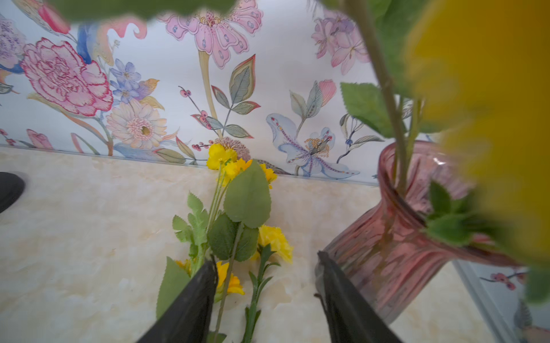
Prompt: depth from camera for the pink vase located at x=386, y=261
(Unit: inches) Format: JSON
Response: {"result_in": 7.2}

